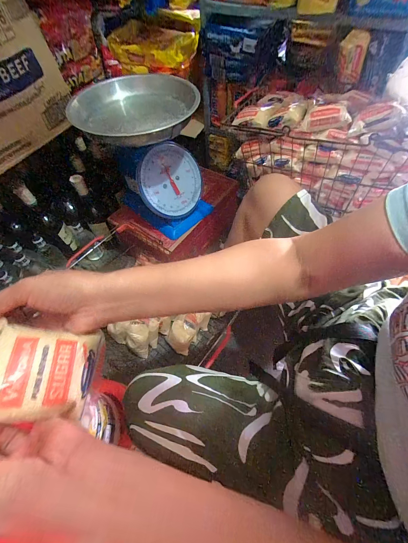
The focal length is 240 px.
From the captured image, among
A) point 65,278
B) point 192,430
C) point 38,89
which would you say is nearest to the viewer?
point 65,278

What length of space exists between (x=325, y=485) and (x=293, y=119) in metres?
0.60

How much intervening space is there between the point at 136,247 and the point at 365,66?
76.7 cm

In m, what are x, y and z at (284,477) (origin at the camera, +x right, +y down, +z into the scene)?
(0.100, 0.255, 0.298)

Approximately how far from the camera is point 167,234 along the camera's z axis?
798 millimetres

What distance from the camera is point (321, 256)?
24.8 centimetres

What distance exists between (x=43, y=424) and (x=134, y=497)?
0.310ft

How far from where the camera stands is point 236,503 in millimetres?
177

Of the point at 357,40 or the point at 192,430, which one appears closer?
the point at 192,430

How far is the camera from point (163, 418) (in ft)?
1.20

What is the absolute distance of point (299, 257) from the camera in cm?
25.8

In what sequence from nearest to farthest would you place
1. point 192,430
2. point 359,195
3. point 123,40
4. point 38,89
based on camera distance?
point 192,430 → point 359,195 → point 38,89 → point 123,40

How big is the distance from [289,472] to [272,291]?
233mm

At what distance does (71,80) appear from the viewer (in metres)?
0.68

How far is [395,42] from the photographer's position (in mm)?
526

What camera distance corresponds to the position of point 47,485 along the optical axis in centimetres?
13.8

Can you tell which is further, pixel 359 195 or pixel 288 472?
pixel 359 195

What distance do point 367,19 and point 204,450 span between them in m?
0.85

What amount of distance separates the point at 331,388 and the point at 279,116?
504 millimetres

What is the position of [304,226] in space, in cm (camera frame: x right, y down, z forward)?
(18.2, -8.1, 43.5)

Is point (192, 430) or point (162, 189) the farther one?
point (162, 189)

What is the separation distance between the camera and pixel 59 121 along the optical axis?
62.7 cm

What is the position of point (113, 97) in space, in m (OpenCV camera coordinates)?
(-0.243, -0.470, 0.649)
